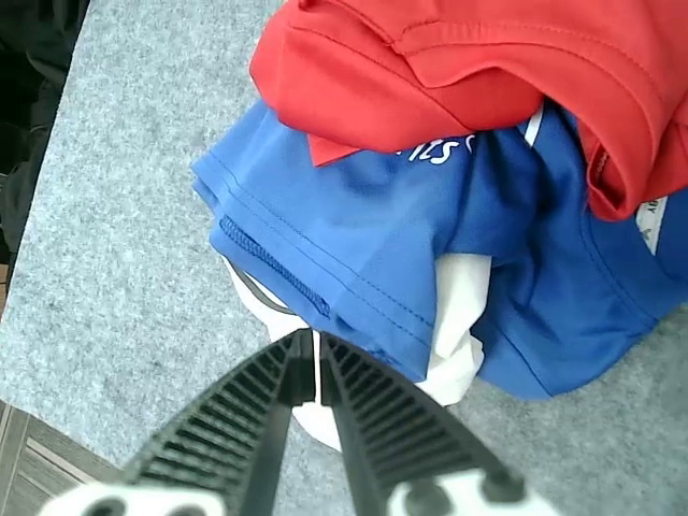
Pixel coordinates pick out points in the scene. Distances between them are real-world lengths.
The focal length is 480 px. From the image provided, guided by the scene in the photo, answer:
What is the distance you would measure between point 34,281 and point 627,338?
398mm

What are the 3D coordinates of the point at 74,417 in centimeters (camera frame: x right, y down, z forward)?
(-19.1, 11.3, 34.8)

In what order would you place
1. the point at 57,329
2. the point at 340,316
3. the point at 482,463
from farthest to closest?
the point at 57,329, the point at 340,316, the point at 482,463

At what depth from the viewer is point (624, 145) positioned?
176mm

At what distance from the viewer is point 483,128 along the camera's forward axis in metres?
0.204

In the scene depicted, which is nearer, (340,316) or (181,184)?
(340,316)

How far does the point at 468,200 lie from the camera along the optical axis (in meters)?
0.193

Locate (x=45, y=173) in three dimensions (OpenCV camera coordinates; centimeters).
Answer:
(-23.2, -6.7, 38.2)

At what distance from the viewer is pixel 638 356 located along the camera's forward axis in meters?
0.227

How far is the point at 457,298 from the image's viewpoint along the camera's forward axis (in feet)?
0.609

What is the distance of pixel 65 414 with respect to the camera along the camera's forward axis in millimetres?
351

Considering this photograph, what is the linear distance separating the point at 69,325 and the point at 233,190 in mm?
192

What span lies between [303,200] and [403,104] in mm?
73

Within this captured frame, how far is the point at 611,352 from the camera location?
0.224m

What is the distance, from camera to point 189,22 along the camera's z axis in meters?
0.341

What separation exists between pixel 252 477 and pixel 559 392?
190mm

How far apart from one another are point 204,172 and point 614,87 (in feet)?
0.739

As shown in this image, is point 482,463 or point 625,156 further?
point 625,156

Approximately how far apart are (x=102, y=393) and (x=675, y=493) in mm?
341

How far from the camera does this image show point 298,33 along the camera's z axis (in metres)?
0.184

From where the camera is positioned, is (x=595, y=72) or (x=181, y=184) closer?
(x=595, y=72)

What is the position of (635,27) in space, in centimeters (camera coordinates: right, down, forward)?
(10.1, -8.0, 16.7)

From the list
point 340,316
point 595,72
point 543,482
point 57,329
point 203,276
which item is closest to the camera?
point 595,72
